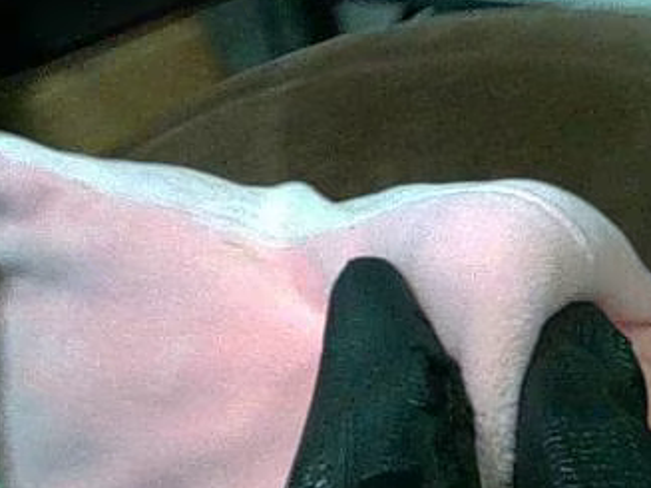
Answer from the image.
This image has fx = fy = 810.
whats closer to the camera the surface at <532, 365> or the surface at <640, 136> the surface at <532, 365>
Which is closest to the camera between the surface at <6, 453> and the surface at <642, 164>? the surface at <6, 453>
Order the surface at <606, 104> and the surface at <295, 80> by distance to the camera: which is closest? the surface at <606, 104>
How far away from the viewer does the surface at <371, 407> sit in inches? 2.6 inches
Straight-line distance, the surface at <295, 80> to the surface at <6, 453> in inches? 23.5 inches
Judging from the image, how far is the surface at <606, 104> from the surface at <532, 365> in inches? 19.7 inches
